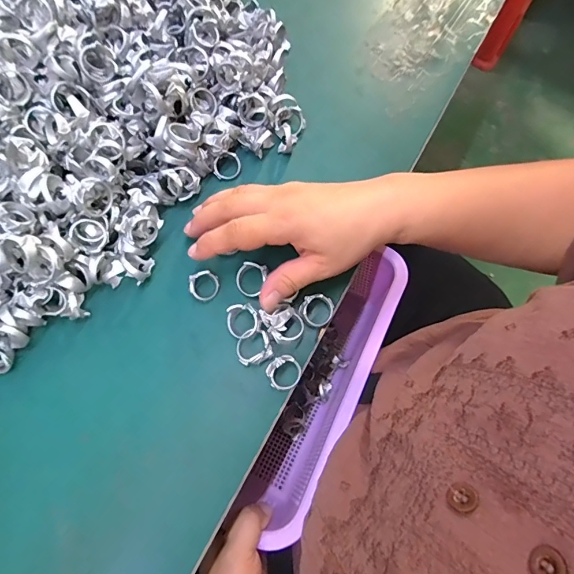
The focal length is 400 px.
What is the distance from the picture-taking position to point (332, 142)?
35.6cm

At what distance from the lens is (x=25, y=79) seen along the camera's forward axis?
11.00 inches

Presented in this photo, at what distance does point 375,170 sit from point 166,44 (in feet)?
0.652

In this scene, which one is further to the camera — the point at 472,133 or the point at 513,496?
the point at 472,133

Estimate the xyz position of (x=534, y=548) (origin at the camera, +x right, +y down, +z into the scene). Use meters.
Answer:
(0.093, 0.098, 0.149)

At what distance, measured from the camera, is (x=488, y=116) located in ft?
4.146

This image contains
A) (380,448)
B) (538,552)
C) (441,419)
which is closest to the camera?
(538,552)

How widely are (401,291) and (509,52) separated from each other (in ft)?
4.634

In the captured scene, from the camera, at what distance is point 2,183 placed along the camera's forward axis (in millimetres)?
263

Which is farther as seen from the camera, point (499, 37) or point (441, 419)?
point (499, 37)

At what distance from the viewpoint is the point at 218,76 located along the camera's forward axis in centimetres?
33.0

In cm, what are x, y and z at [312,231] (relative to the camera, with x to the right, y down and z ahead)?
(1.7, -3.6, 25.9)

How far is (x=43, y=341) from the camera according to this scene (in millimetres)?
289

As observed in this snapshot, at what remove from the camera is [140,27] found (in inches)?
12.69

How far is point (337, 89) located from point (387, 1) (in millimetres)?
129

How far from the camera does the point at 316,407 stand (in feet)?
1.377

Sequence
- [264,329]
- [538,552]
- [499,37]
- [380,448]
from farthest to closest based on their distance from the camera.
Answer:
[499,37], [264,329], [380,448], [538,552]

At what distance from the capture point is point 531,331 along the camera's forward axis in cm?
19.9

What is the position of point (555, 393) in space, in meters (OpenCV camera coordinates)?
(0.114, 0.045, 0.169)

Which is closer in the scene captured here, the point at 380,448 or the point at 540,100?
the point at 380,448

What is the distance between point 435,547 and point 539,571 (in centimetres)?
3.7

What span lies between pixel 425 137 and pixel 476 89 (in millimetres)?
1138

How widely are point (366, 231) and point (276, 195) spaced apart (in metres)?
0.065
